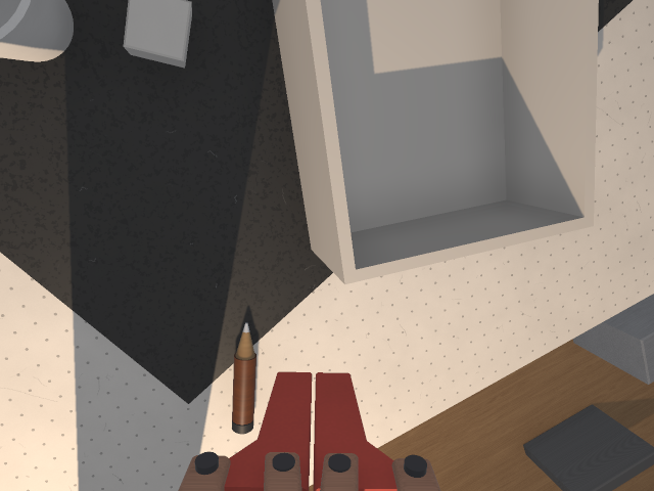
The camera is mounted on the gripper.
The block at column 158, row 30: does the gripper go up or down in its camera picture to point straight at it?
Up
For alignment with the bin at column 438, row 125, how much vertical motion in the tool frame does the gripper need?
Up by 7.1 centimetres
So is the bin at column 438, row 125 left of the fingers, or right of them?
Right
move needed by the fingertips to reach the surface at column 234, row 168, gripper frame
Left by 5.7 centimetres, then up by 4.3 centimetres, then forward by 20.4 centimetres
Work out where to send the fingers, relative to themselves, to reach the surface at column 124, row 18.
Left by 11.6 centimetres, then up by 13.4 centimetres, then forward by 19.2 centimetres
